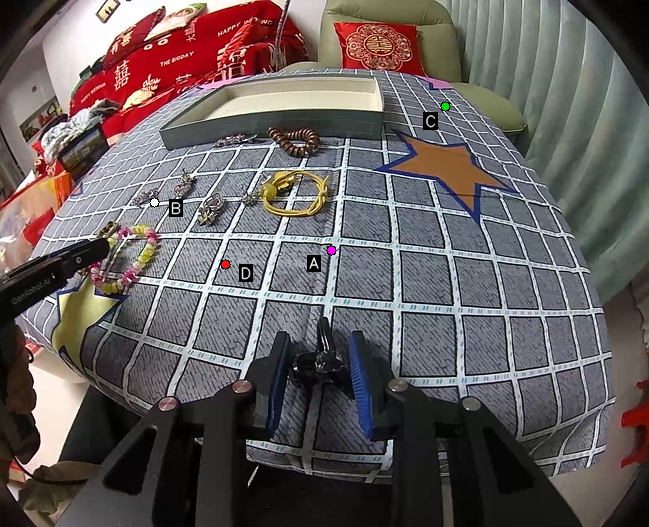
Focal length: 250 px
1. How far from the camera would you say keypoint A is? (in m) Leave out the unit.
0.161
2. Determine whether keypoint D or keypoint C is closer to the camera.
keypoint D
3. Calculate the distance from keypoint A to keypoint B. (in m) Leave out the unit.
0.196
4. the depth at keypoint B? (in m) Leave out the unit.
0.212
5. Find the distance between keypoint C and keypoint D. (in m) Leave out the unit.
0.461
